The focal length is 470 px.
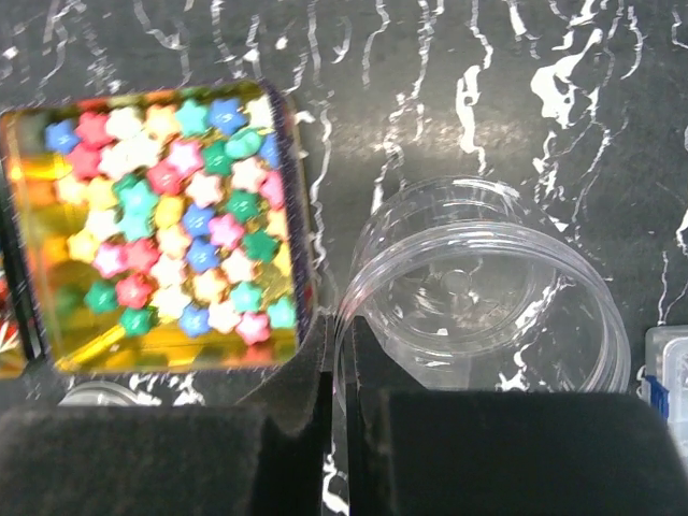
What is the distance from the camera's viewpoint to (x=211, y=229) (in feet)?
1.024

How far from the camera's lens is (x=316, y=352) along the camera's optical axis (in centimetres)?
10.6

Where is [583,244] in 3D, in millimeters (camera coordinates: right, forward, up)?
(157, 304, 9)

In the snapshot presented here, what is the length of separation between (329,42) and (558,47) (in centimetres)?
14.1

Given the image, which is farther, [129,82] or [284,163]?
[129,82]

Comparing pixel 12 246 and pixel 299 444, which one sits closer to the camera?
pixel 299 444

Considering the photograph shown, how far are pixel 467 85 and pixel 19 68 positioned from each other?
303 mm

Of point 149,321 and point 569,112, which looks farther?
point 149,321

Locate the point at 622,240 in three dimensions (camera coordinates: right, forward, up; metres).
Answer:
(0.182, 0.300, 0.012)

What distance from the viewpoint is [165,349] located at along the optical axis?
0.326 meters

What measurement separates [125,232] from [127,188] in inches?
1.19

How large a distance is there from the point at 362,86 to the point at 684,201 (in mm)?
217

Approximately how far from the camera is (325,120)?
0.306 metres

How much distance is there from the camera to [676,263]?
29.9 cm

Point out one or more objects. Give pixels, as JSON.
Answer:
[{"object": "jar", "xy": [488, 290]}]

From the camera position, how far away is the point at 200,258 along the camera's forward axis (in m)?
0.318

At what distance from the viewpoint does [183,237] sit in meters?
0.314

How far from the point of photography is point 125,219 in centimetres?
31.4
